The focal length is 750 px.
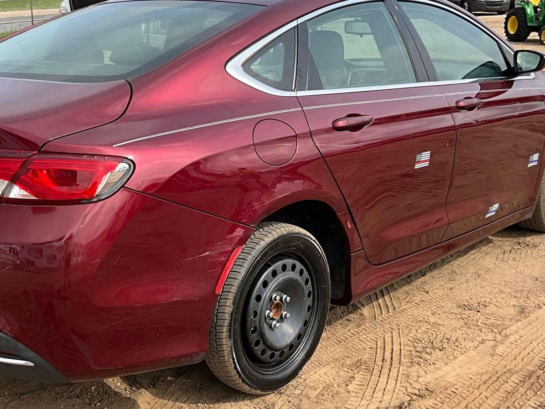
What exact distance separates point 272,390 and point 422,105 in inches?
62.3

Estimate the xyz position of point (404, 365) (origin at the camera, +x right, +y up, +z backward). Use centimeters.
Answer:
(63, -77, -359)

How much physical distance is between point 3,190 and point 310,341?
1607 millimetres

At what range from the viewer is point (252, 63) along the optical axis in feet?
10.0

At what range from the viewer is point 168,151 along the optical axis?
2575 mm

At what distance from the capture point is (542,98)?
4925 mm

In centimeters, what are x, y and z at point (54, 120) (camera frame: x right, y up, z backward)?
(-73, 28, -246)

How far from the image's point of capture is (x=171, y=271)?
261cm

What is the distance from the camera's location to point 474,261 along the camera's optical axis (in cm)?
504

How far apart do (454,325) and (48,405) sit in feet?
7.04

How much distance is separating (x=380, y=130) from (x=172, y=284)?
135cm

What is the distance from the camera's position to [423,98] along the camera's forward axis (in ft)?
12.5

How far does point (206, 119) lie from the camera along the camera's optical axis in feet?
9.03

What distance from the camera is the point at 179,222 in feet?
8.51

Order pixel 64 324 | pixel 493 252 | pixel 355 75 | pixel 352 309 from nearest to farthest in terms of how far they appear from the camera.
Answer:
pixel 64 324 → pixel 355 75 → pixel 352 309 → pixel 493 252

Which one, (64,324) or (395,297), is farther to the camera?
(395,297)

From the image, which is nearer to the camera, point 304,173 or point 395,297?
point 304,173

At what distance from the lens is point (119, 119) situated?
2.54m

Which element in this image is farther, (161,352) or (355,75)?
(355,75)

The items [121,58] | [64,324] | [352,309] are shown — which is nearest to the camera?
[64,324]

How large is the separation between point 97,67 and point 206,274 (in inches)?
36.9

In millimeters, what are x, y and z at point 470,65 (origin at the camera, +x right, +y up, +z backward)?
(1129, 794, -4400)

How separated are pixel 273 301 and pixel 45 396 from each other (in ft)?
3.57
